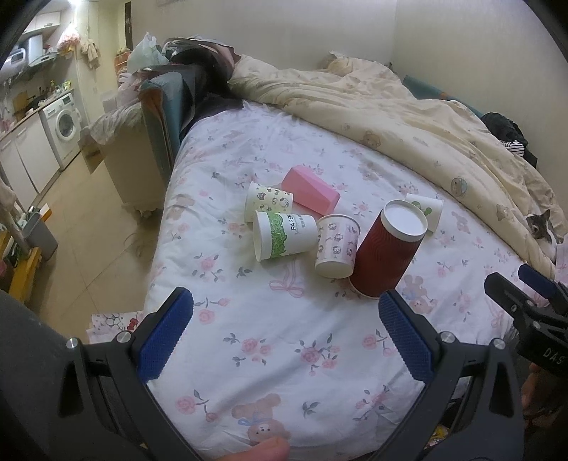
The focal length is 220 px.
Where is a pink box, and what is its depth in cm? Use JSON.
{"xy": [310, 189], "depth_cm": 37.0}
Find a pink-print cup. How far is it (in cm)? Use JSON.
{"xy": [337, 246], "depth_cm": 27.6}
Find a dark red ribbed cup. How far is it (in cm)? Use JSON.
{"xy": [388, 251], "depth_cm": 22.9}
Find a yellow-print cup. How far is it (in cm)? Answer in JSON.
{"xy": [267, 201], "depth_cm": 32.9}
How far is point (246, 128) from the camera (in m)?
0.616
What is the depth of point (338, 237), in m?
0.284
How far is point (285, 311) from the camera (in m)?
0.260
